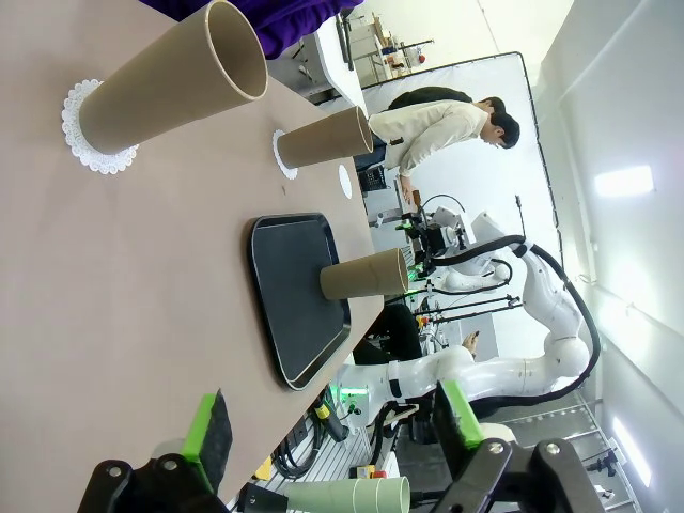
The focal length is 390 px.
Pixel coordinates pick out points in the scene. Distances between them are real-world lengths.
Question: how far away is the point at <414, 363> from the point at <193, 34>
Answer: I get 100.6 cm.

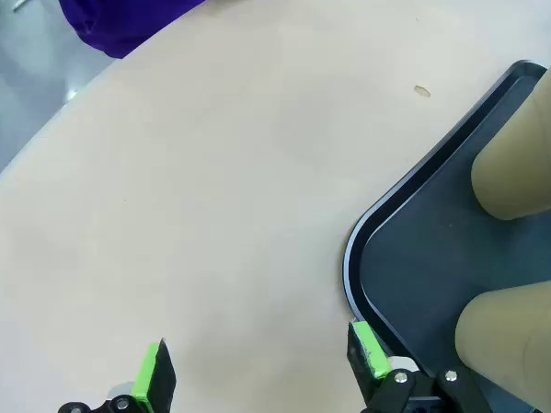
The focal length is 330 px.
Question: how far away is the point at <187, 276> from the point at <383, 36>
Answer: I get 28.1 cm.

